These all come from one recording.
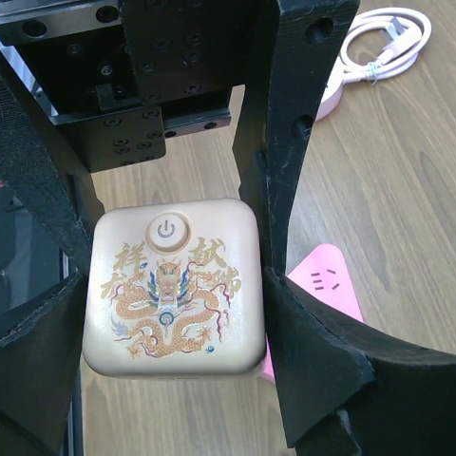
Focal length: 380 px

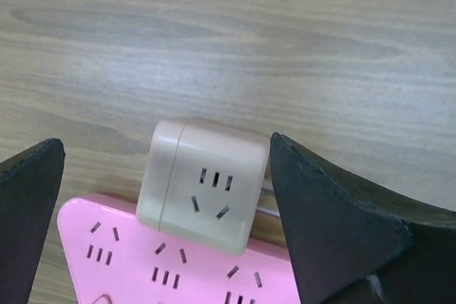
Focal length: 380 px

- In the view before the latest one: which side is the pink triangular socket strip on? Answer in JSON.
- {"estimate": "right"}
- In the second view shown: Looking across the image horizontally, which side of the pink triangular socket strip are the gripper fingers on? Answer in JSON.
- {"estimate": "right"}
